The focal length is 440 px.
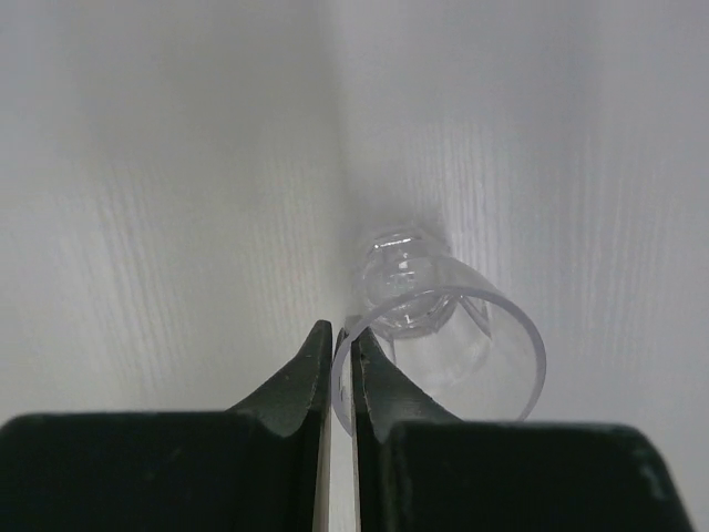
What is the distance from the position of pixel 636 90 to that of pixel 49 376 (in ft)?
0.969

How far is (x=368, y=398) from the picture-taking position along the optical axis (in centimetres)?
8.2

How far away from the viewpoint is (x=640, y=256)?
0.632ft

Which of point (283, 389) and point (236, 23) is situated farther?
point (236, 23)

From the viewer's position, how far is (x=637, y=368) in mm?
208

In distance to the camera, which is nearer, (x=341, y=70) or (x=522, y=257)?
(x=341, y=70)

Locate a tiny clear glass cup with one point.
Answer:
(404, 267)

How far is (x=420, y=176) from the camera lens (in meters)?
0.184

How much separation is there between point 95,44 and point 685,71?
9.25 inches

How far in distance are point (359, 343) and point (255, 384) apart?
0.113m

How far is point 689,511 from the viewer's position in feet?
0.756

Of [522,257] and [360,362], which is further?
[522,257]

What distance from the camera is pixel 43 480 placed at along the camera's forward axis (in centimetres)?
3.1

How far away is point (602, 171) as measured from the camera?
0.182m

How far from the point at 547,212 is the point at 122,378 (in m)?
0.214

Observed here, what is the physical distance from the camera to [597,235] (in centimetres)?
19.0

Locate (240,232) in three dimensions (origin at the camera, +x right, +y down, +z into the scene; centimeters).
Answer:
(-5.0, -1.6, 19.1)

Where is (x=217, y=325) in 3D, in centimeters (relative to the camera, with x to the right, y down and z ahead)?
(-6.4, 2.6, 20.3)
